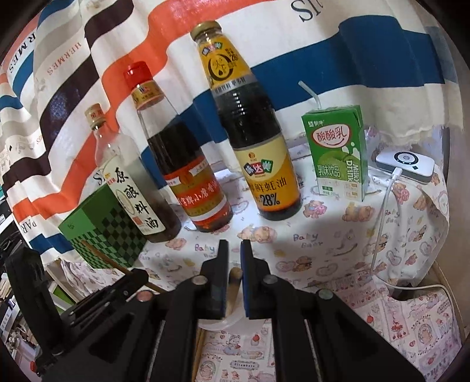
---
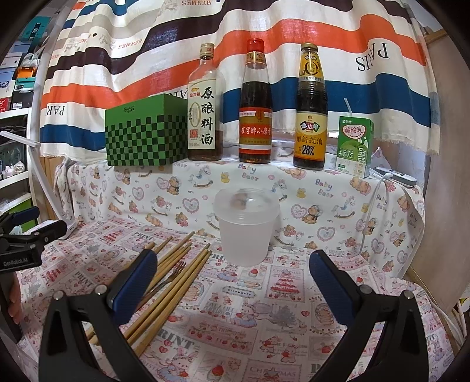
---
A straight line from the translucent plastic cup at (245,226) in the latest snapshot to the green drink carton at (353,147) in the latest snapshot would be twenty-four centimetres long.
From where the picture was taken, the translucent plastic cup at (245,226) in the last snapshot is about twenty-three centimetres away.
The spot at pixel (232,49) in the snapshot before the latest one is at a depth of thirteen centimetres.
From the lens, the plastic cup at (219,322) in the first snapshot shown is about seventeen centimetres away.
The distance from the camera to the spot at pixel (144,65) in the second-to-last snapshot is sixteen centimetres.
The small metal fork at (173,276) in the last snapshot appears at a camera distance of twenty-four centimetres.
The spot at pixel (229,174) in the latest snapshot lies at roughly thirty centimetres from the camera.
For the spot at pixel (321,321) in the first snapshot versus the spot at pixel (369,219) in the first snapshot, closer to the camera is the spot at pixel (321,321) in the first snapshot.
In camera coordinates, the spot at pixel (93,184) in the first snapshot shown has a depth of thirty-four centimetres.
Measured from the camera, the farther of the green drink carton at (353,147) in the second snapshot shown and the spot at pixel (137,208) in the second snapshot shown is the spot at pixel (137,208) in the second snapshot shown.
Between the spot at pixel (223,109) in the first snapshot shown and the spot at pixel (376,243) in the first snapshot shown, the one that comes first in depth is the spot at pixel (223,109) in the first snapshot shown.
